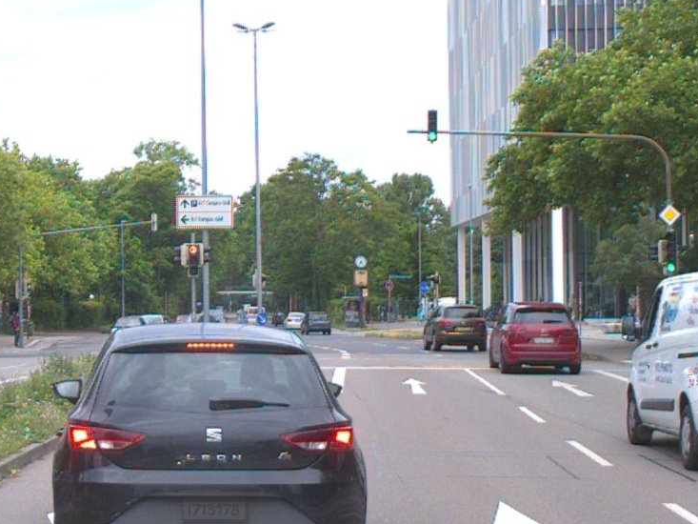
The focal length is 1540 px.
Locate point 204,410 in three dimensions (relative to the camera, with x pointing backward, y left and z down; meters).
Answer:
(-7.52, 0.71, 0.69)

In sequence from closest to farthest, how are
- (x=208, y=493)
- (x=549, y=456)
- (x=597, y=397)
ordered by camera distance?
1. (x=208, y=493)
2. (x=549, y=456)
3. (x=597, y=397)

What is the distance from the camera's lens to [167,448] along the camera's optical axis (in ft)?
24.5

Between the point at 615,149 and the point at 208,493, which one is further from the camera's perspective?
the point at 615,149

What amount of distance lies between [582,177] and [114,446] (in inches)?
1656

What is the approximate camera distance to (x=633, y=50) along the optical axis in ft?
159

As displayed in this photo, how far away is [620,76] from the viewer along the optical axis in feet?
152

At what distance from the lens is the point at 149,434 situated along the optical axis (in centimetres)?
742

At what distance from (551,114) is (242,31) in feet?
98.4

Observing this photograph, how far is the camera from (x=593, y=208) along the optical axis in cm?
4751

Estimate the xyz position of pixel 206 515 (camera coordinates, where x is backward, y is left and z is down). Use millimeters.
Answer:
(-7449, 696, 1183)

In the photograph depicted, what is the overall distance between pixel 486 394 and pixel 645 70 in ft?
63.8

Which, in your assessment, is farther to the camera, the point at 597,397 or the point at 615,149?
the point at 615,149

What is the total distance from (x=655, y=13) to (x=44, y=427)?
33.8 metres

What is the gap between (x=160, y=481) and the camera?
7.41 meters

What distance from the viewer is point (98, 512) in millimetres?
7529

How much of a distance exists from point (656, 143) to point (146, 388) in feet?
126

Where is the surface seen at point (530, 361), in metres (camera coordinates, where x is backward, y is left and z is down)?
(-35.27, -4.09, 2.16)

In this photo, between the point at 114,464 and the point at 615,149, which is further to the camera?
the point at 615,149

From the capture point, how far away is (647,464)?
53.8ft

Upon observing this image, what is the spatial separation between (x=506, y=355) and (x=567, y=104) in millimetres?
13670

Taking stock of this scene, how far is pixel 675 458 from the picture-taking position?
1714cm

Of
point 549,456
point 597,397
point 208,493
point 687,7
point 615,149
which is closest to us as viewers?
point 208,493
